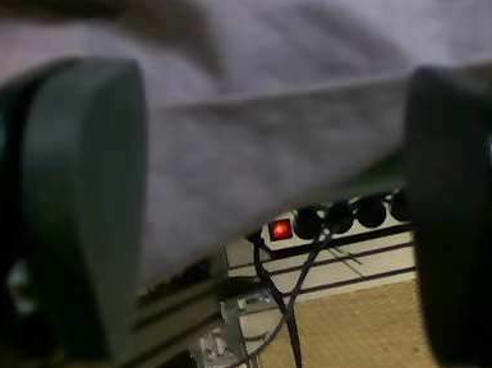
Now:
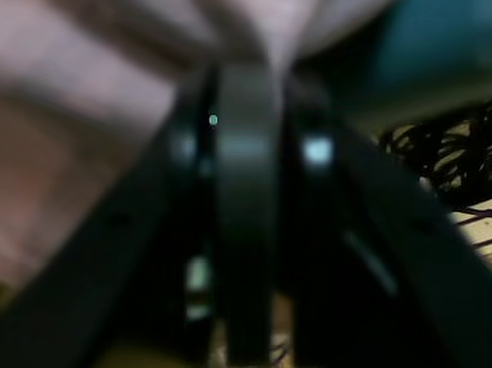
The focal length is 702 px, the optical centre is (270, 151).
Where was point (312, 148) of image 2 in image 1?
moved
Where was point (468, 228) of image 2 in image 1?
hidden
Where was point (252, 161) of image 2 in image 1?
moved
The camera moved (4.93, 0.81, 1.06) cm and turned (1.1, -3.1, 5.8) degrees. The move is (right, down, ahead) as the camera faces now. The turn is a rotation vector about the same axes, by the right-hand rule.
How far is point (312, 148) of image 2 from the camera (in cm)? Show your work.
In image 1: it moved, so can't triangulate
Estimated depth ~ 9.4 cm
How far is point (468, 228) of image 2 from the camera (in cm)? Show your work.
In image 1: hidden, so can't triangulate
Estimated depth ~ 81.6 cm
